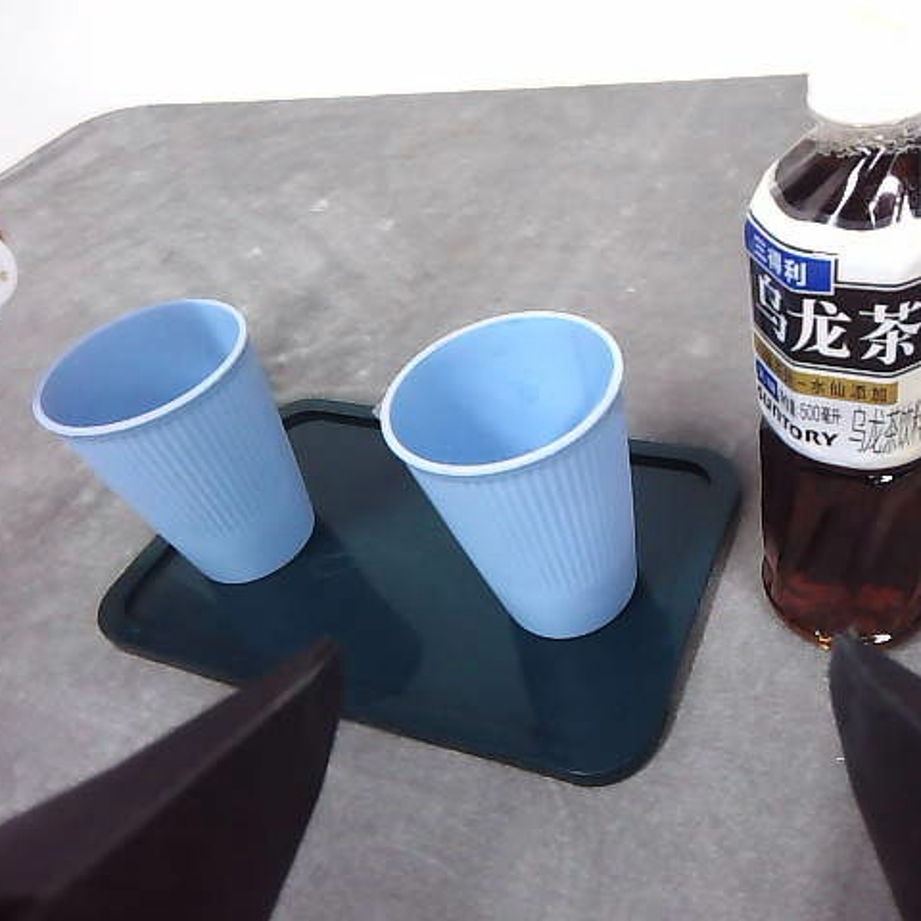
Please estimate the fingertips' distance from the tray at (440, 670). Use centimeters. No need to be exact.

23 centimeters

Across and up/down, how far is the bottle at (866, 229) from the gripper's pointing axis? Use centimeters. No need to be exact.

right by 6 centimeters, then up by 5 centimeters

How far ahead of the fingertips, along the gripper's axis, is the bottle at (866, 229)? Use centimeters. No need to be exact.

10 centimeters

